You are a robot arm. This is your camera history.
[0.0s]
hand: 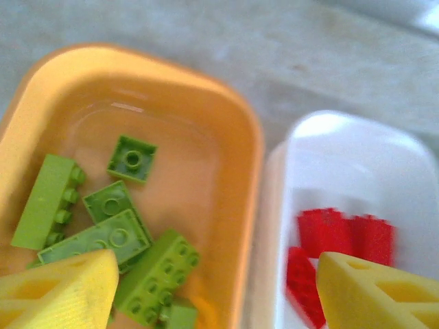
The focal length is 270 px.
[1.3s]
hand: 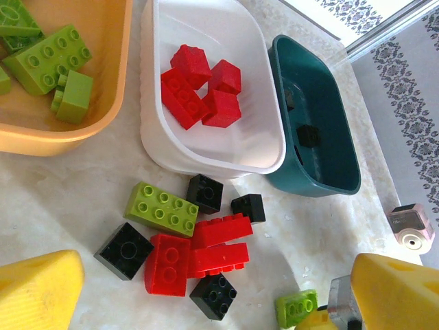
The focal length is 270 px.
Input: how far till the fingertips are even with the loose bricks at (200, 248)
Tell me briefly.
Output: Something like 0.119 m.
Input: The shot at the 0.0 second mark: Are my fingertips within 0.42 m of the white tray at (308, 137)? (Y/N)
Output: Y
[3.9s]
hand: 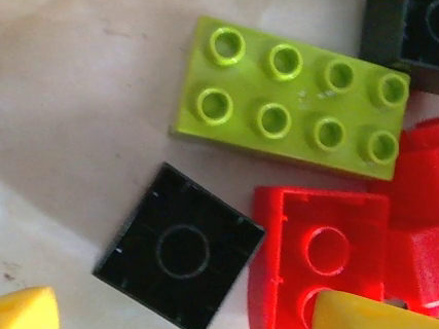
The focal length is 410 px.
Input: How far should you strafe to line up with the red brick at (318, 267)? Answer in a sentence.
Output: It's 0.035 m right.
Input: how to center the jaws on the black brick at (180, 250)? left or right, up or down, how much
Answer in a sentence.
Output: Move 0.001 m left and 0.009 m up.
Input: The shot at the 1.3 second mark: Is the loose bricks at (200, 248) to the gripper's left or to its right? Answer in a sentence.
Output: I'm going with left.
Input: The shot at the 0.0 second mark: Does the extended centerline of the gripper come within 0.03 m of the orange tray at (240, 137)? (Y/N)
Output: Y
